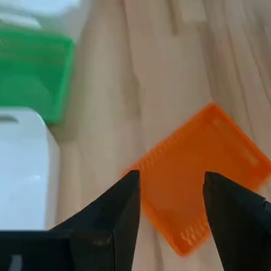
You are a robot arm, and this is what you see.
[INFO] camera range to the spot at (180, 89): 36.7 cm.
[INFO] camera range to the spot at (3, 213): 31.3 cm.
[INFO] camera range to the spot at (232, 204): 7.5 cm.
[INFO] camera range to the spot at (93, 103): 35.9 cm.
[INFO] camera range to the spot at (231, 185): 8.5 cm.
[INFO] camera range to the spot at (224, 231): 8.1 cm.
